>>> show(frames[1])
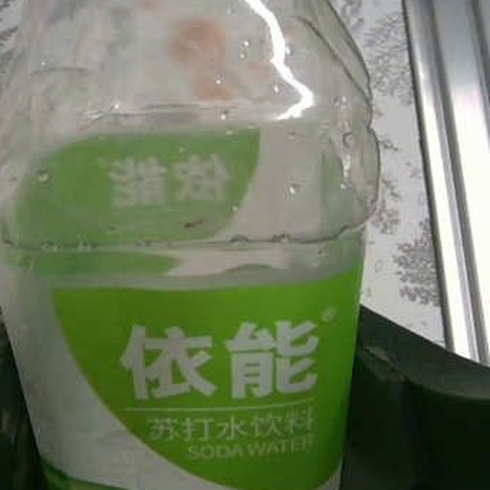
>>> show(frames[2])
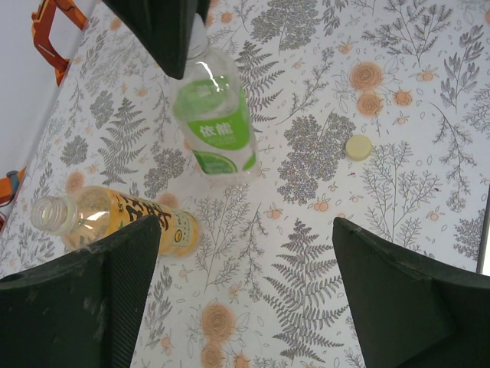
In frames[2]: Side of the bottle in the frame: left.
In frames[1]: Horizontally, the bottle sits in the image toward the left.
